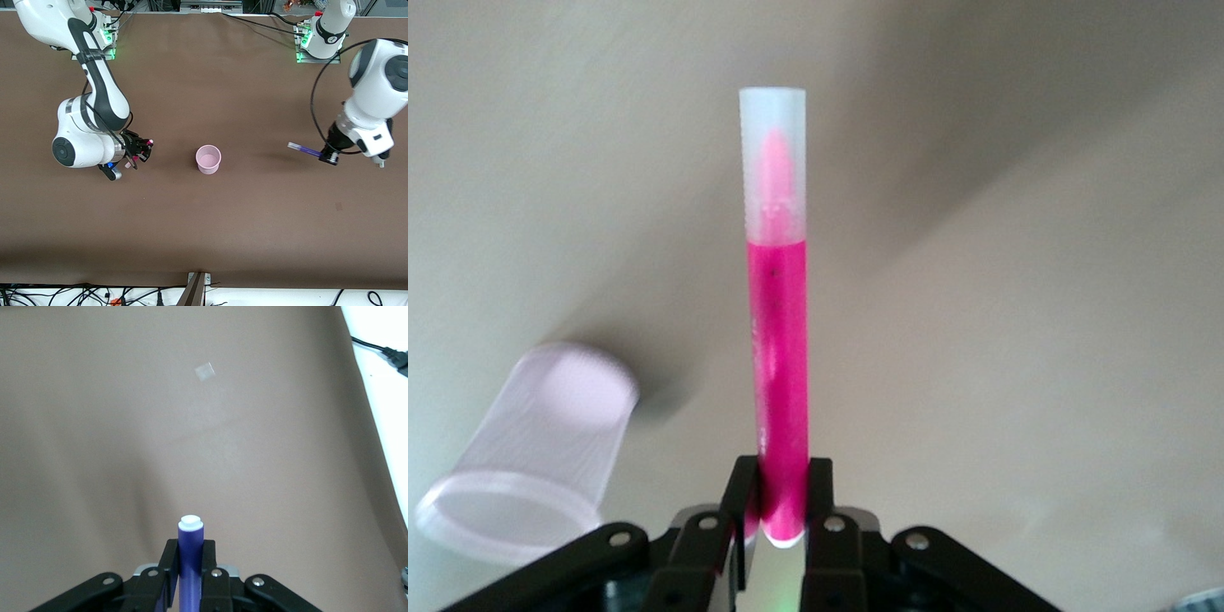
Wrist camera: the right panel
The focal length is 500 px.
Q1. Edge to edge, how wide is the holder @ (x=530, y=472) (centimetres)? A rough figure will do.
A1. Something like 8 centimetres.

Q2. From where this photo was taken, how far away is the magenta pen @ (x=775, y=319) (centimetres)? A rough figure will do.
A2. Around 13 centimetres.

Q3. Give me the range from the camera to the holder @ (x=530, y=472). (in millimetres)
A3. It's 257 millimetres away.

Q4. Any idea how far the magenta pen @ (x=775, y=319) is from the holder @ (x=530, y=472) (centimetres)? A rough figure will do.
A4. It comes to 21 centimetres.

